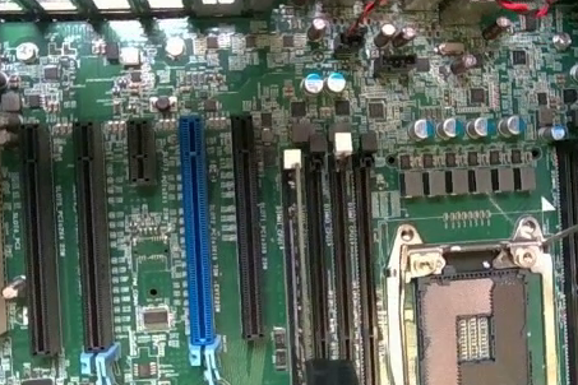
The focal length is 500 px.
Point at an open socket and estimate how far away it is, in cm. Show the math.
Pixel: (474, 328)
Opposite edges: (384, 319), (553, 319)
Size in pixels = 553 - 384 = 169 px
Real size: about 7.8 cm
Depth = focal length * real size / size in pixels = 500 * 7.8 / 169 = 23.1 cm
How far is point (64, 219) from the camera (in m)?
0.201
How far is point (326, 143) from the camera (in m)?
0.194
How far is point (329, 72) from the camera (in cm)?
21.4
